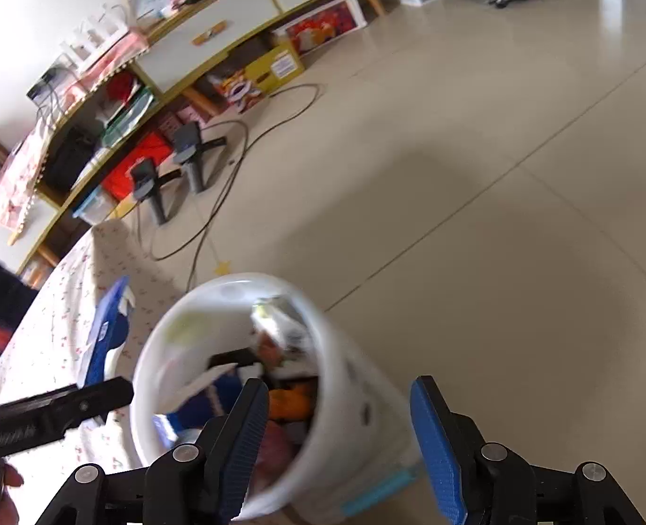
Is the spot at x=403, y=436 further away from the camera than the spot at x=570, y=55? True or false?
False.
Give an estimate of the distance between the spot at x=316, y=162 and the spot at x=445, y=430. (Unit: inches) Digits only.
29.0
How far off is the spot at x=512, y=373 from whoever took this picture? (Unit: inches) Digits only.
15.6
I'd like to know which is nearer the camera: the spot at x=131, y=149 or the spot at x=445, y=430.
spot at x=445, y=430
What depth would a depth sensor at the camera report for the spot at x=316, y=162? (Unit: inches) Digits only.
29.9
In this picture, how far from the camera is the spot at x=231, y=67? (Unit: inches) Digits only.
38.9
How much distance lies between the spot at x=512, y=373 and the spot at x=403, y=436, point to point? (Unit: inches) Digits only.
7.6
